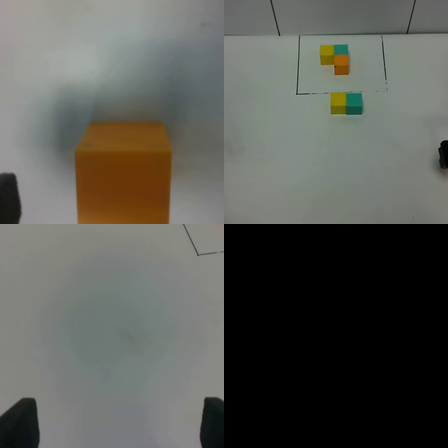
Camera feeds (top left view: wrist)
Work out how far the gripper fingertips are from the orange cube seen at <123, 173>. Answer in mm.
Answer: 8 millimetres.
